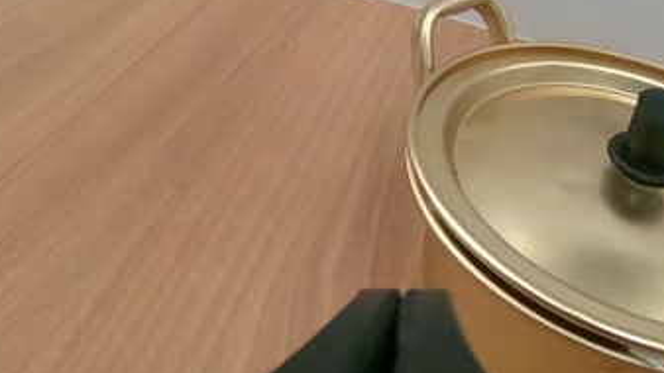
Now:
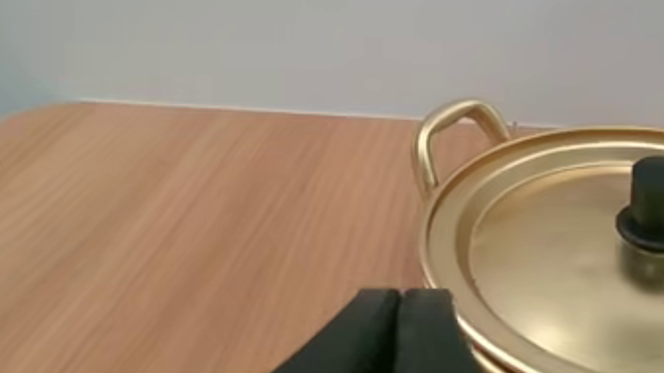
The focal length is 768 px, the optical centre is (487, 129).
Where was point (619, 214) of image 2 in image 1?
[612, 139]
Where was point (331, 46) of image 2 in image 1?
out of view
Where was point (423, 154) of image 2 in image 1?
[425, 35]
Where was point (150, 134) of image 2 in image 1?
out of view
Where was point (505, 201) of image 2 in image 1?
[498, 101]
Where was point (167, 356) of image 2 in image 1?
[118, 182]
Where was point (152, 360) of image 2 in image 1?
[101, 182]
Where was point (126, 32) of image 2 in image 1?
out of view
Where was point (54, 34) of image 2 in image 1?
out of view
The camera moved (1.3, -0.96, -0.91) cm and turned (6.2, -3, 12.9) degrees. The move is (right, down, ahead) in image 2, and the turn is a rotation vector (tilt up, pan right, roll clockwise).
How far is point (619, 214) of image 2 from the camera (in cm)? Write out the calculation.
In image 1: (612, 139)
Lens distortion: small
With the camera's turn undone = (612, 139) rotated by (-6.2, 3, -12.9) degrees = (663, 189)
Shift in x = 663 - 619 = 44 px
Pixels from centre = 663 - 487 = 176 px
Depth = (focal length * move right - pixels from centre * move ahead) / shift = (768 * 1.3 - 176 * (-0.91)) / 44 = (998.4 - (-160.16)) / 44 = 1158.56 / 44 = 26.3 cm
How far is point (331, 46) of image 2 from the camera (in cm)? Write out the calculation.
In image 1: out of view, so can't triangulate
Depth ~ 48.9 cm
